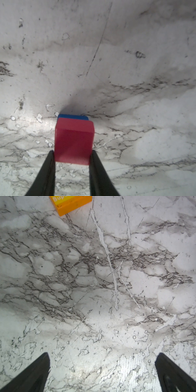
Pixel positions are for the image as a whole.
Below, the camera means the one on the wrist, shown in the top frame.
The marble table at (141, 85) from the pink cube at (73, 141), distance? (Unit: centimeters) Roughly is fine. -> About 8 cm, straight-line.
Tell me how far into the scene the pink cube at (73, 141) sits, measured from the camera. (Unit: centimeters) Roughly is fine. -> That's 8 cm.
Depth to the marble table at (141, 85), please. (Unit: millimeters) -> Maybe 112 mm.
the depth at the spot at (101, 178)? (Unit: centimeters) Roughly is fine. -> It's roughly 7 cm from the lens.
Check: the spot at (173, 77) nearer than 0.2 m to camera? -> Yes.
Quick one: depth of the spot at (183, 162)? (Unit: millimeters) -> Roughly 159 mm.
